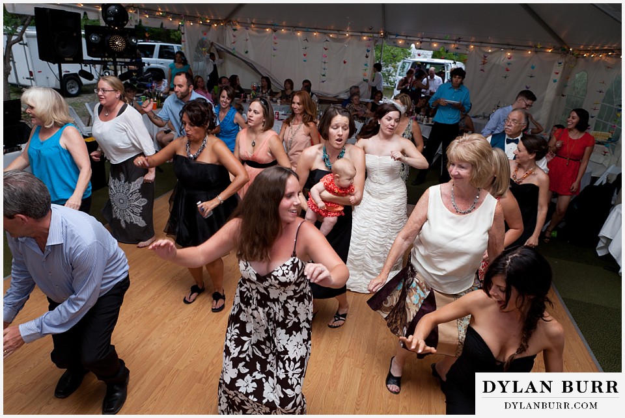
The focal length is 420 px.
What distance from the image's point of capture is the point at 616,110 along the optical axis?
23.3 ft

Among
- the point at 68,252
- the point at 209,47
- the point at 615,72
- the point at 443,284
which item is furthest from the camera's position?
the point at 209,47

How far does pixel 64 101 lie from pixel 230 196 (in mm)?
1408

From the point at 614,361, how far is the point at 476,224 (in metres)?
1.97

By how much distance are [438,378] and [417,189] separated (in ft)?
14.9

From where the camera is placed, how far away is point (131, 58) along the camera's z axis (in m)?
6.63

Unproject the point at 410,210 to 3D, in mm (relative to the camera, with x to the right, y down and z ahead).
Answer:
(1405, 19, 5957)

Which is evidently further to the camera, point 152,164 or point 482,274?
point 152,164

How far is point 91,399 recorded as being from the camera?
8.03 ft

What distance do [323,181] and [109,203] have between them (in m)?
2.59

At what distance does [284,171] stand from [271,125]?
80.3 inches

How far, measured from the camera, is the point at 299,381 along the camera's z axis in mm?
1966

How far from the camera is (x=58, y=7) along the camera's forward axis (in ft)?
23.0

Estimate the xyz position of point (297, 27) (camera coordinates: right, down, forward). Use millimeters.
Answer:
(-355, -4406, 10078)

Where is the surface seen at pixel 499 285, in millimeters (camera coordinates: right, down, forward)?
(748, 305, 1661)

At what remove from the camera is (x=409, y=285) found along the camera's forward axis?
8.30 ft

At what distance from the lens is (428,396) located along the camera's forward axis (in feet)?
8.63

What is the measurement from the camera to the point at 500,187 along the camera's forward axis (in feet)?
8.15

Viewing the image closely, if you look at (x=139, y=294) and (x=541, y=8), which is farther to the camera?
(x=541, y=8)

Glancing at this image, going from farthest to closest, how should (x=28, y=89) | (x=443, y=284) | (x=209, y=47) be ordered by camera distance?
(x=209, y=47)
(x=28, y=89)
(x=443, y=284)

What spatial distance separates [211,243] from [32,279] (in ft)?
3.08

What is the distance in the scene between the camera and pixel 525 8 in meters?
7.62

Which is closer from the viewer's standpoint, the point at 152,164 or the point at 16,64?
the point at 152,164
